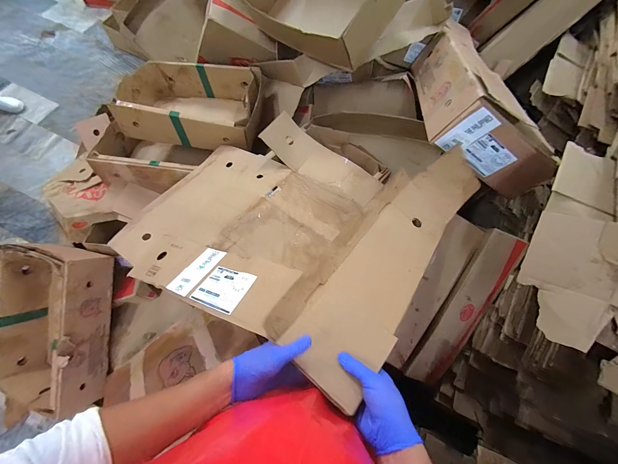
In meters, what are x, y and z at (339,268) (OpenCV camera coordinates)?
(0.067, 0.079, 0.592)

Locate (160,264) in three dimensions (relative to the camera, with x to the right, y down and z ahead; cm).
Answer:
(-41.3, 9.0, 76.2)

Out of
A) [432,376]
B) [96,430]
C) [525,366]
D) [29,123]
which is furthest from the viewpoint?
[29,123]

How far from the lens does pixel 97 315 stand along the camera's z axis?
3.416 ft

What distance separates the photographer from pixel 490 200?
1.075m

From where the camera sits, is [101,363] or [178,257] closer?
[178,257]

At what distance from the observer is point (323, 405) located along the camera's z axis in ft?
1.322

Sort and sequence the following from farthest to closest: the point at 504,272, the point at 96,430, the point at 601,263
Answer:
the point at 504,272 > the point at 601,263 > the point at 96,430

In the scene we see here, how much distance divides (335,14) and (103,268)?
138.7cm

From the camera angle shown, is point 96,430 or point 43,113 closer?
point 96,430

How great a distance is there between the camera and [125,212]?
1.181m

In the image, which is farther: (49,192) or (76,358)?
(49,192)

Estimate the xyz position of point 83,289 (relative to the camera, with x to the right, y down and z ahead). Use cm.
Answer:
(-81.9, 20.9, 99.0)

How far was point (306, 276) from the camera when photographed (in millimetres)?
541

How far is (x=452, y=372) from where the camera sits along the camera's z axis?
93.5 cm

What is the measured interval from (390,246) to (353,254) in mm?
110

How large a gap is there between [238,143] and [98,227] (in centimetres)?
65.9

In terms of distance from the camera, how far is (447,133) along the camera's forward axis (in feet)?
2.573

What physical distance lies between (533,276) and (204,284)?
31.37 inches

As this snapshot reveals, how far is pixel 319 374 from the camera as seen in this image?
43.9 centimetres

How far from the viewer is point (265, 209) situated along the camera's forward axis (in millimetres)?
865

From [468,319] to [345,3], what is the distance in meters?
1.310

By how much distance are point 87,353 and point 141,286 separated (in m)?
0.293
